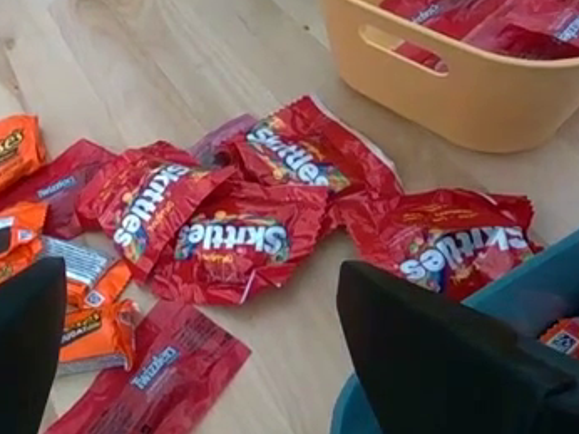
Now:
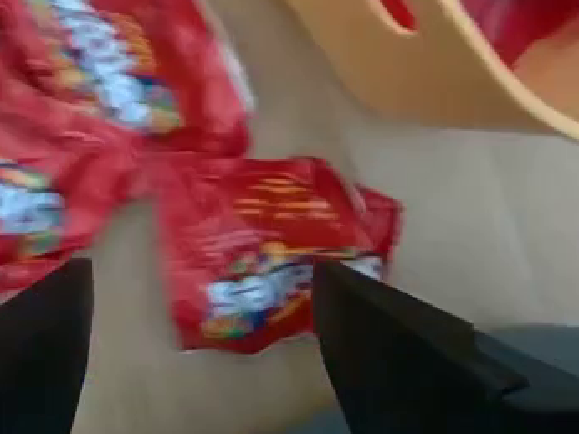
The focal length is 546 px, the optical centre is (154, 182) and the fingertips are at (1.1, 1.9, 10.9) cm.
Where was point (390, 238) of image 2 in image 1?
[525, 217]
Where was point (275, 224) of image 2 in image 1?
[433, 224]
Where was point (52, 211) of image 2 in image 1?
[281, 237]
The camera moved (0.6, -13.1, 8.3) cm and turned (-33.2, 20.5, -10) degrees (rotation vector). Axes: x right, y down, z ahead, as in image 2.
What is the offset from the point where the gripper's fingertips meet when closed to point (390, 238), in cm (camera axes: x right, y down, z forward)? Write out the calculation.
Same point in image 1: (525, 217)
Lens distortion: small
Corrected for the turn = (525, 217) rotated by (33.2, -20.5, 10) degrees = (323, -58)
Shift in y = -58 − 238 = -296 px
Pixels from centre = -58 − 182 = -240 px
Depth = (focal length × move down − pixels from centre × move ahead) ÷ shift = (546 × (-13.1) − (-240) × 8.3) ÷ (-296) = (-7152.6 − (-1992)) ÷ (-296) = -5160.6 ÷ (-296) = 17.4 cm
Right of the camera = (x − centre x) × depth ÷ focal length = (390 − 154) × 17.4 ÷ 546 = 7.5 cm
Down from the camera = (y − centre y) × depth ÷ focal length = (238 − 182) × 17.4 ÷ 546 = 1.8 cm
From the fingertips = (right, down, depth) − fingertips = (7.5, 1.8, 17.4) − (1.1, 1.9, 10.9) = (6.4, -0.1, 6.5) cm
If I closed now, would that point be between the fingertips? no
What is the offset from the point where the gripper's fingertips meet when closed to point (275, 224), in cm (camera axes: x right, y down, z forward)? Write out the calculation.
Same point in image 1: (433, 224)
Lens distortion: small
Corrected for the turn = (433, 224) rotated by (33.2, -20.5, 10) degrees = (247, -71)
Shift in y = -71 − 224 = -295 px
Pixels from centre = -71 − 182 = -253 px
Depth = (focal length × move down − pixels from centre × move ahead) ÷ shift = (546 × (-13.1) − (-253) × 8.3) ÷ (-295) = (-7152.6 − (-2099.9)) ÷ (-295) = -5052.7 ÷ (-295) = 17.1 cm
Right of the camera = (x − centre x) × depth ÷ focal length = (275 − 154) × 17.1 ÷ 546 = 3.8 cm
Down from the camera = (y − centre y) × depth ÷ focal length = (224 − 182) × 17.1 ÷ 546 = 1.3 cm
From the fingertips = (right, down, depth) − fingertips = (3.8, 1.3, 17.1) − (1.1, 1.9, 10.9) = (2.7, -0.6, 6.2) cm
If I closed now, would that point be between the fingertips? no
